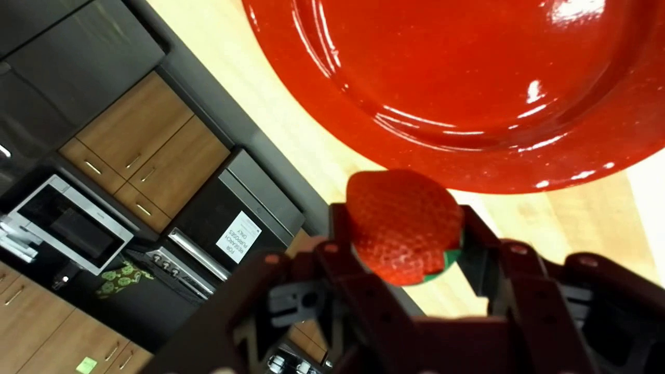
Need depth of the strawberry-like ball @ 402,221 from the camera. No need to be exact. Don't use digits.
fourteen centimetres
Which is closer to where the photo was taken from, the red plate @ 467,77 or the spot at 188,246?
the red plate @ 467,77
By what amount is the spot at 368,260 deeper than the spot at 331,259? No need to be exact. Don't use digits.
three centimetres
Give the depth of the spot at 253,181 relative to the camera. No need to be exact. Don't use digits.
two hundred seventy centimetres
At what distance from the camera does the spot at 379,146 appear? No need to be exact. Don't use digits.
thirty-one centimetres
